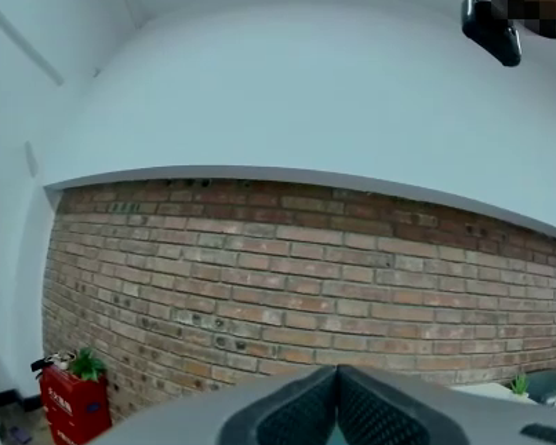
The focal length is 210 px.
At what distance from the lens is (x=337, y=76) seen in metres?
0.756

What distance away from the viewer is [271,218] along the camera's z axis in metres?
0.756

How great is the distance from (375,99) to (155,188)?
0.961m

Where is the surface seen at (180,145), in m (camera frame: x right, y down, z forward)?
(-0.363, -0.287, 0.771)

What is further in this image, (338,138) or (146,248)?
(146,248)

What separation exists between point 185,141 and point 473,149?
105.0cm

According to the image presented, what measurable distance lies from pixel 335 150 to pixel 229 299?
598mm

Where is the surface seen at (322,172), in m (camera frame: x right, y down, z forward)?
(0.128, -0.153, 0.626)

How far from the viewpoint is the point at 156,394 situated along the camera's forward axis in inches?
25.05

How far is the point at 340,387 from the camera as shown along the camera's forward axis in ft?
0.269

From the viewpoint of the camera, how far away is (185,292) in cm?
73.6

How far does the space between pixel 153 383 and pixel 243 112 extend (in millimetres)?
1080

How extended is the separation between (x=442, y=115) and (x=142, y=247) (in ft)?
4.249

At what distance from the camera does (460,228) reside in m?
0.595

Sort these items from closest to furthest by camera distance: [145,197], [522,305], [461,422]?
1. [461,422]
2. [522,305]
3. [145,197]

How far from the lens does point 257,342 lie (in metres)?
0.624

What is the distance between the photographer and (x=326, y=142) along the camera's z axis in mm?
651

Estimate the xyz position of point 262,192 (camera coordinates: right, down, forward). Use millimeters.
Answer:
(-57, -112, 797)

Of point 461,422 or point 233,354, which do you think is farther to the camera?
point 233,354

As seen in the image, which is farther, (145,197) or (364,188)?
(145,197)

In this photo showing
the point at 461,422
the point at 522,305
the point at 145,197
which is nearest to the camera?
the point at 461,422

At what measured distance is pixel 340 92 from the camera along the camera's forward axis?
2.361 ft

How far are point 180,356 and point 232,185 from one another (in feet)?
2.186
